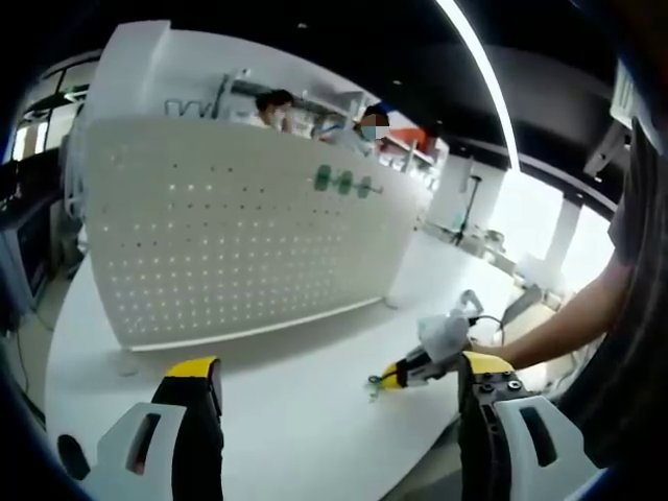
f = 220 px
Question: Let me know the depth of the white pegboard mounting plate at pixel (240, 240). Tell me briefly.
Answer: 31.3 cm or so.

Question: The spot at (353, 221) — depth? Tell me briefly.
Answer: About 44.6 cm from the camera.

Question: From the camera, how far is the white table at pixel (313, 429)? Tell me briefly.
Answer: Around 25.7 cm.

Question: Is the distance from the camera to the spot at (271, 77) smaller than the distance from the camera to the spot at (376, 351)?
Answer: no

